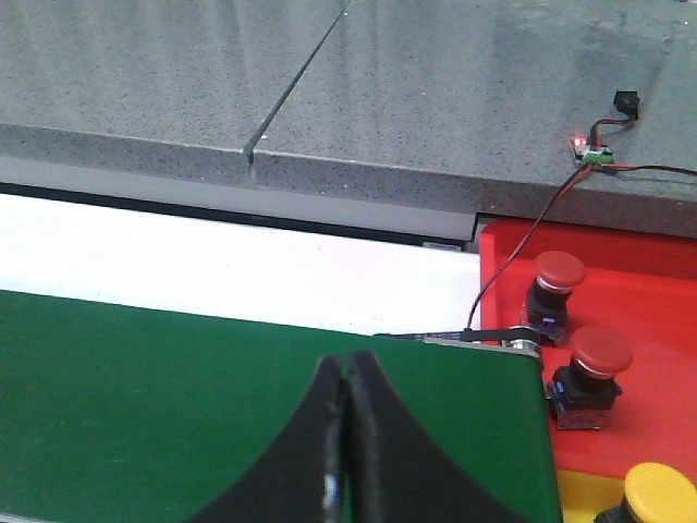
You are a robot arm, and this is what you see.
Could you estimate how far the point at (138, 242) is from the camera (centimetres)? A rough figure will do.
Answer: The point at (138, 242) is at a depth of 55 cm.
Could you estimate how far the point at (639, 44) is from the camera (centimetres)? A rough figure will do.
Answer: From where the picture was taken, the point at (639, 44) is about 75 cm away.
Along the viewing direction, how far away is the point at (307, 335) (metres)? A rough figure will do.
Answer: The point at (307, 335) sits 0.36 m from the camera.
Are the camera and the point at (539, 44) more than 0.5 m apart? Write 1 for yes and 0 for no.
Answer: 1
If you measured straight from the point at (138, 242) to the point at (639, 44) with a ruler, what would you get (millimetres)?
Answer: distance from the point at (138, 242) to the point at (639, 44) is roughly 707 mm
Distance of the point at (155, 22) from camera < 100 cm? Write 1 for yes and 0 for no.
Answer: 1
